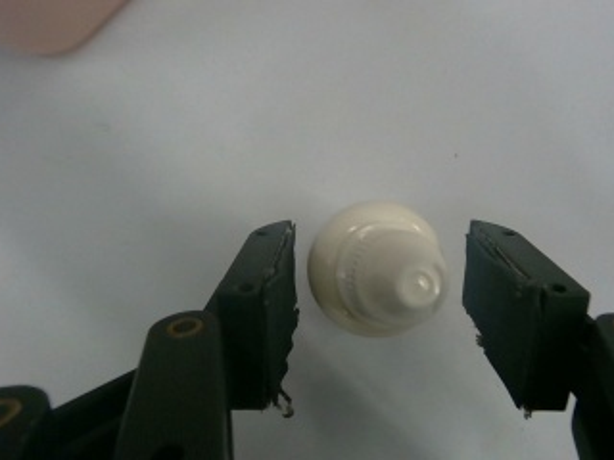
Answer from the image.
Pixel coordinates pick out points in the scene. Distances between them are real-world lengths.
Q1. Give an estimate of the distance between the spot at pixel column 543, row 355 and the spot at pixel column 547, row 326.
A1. roughly 0.5 cm

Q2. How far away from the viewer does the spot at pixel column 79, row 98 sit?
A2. roughly 14.4 cm

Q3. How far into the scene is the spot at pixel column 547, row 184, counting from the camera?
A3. roughly 14.0 cm

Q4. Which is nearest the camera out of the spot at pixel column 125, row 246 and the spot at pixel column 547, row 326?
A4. the spot at pixel column 547, row 326

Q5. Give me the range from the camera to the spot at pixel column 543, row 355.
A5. roughly 6.9 cm

